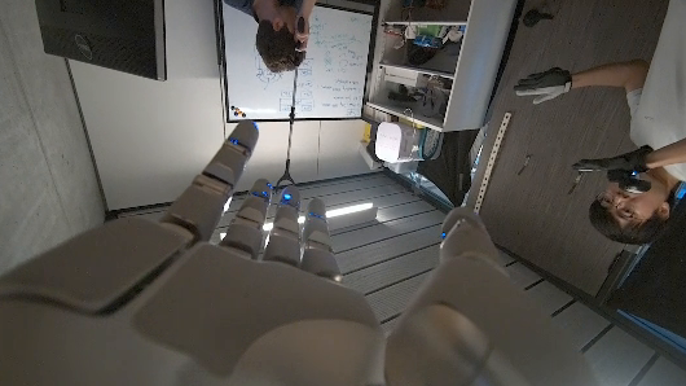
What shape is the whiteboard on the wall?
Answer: Rectangular
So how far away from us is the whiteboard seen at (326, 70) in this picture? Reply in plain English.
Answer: The distance between the lens and the whiteboard seen at (326, 70) is 7.5ft.
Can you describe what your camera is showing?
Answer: A pale robotic hand with small blue lights reaches into a workshop-like room with a whiteboard, shelves, and two people, one of them wearing gloves at a dark table.
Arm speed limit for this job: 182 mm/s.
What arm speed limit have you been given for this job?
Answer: My arm speed limit is 182 mm/s.
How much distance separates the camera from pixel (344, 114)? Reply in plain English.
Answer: Pixel (344, 114) appears at a camera distance of 8.3ft.
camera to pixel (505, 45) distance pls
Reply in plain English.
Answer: The range from the camera to pixel (505, 45) is 6.4ft.
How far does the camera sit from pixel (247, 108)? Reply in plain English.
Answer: The estimated depth of pixel (247, 108) from the camera is 7.0ft.
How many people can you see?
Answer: Two
